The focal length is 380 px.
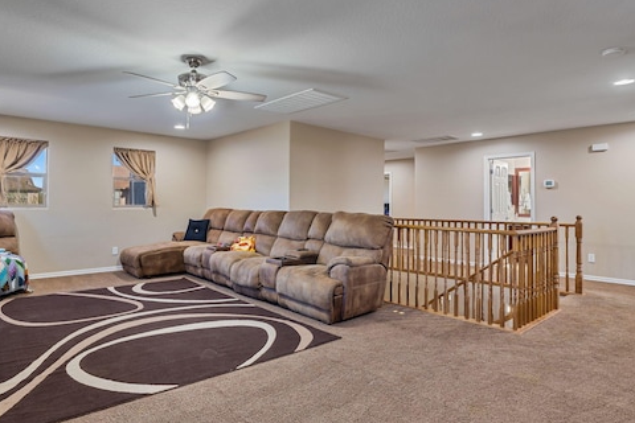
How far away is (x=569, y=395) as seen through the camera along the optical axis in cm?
257

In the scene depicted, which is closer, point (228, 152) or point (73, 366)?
point (73, 366)

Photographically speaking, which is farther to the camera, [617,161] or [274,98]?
[617,161]

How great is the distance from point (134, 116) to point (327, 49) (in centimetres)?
361

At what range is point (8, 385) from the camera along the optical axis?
7.56 feet

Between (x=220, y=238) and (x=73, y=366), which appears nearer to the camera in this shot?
(x=73, y=366)

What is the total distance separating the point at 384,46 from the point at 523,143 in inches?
206

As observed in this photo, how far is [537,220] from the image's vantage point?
7145 mm

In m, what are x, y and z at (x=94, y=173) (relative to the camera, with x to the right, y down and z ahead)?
(-3.85, -0.65, 6.12)

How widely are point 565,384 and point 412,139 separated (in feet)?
18.8

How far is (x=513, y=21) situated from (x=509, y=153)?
5171mm

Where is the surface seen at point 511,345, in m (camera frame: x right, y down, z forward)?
(1.61, 1.13, 3.42)

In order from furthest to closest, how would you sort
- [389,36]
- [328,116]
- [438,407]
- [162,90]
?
[328,116] > [162,90] > [389,36] > [438,407]

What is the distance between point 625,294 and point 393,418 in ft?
16.7

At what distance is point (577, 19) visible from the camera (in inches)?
110

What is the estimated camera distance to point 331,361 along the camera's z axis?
9.58ft

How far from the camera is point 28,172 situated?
5.53m

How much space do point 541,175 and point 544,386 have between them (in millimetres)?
5384

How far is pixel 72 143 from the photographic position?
19.2ft

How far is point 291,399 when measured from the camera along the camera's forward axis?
2.34 m

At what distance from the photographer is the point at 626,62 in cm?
368

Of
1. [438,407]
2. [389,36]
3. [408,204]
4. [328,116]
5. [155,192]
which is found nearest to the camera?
[438,407]

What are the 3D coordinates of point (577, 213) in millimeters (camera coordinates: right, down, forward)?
(4246, 18, 6744)
